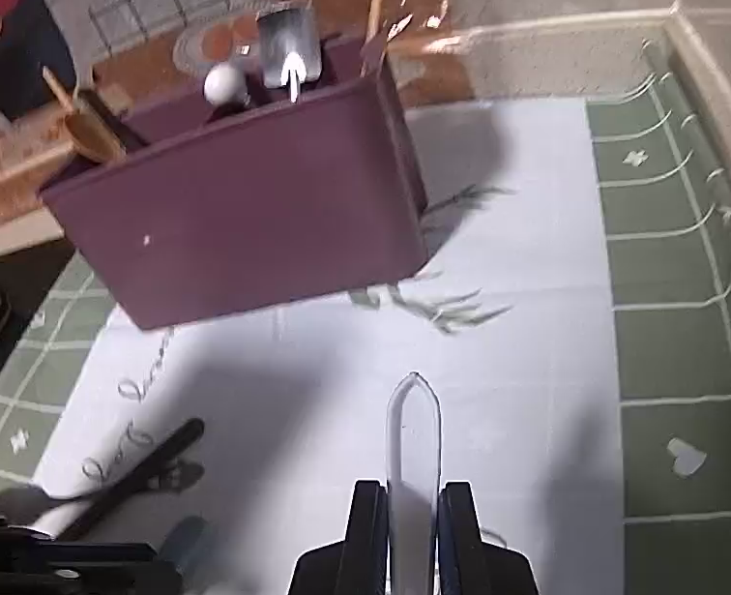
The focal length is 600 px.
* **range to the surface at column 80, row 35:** 43.5 centimetres.
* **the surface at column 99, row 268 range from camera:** 30.8 centimetres.
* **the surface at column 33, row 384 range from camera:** 34.2 centimetres.
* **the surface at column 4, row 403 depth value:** 33.5 centimetres.
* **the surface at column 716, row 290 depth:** 22.3 centimetres.
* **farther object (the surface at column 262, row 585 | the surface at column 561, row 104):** The surface at column 561, row 104.
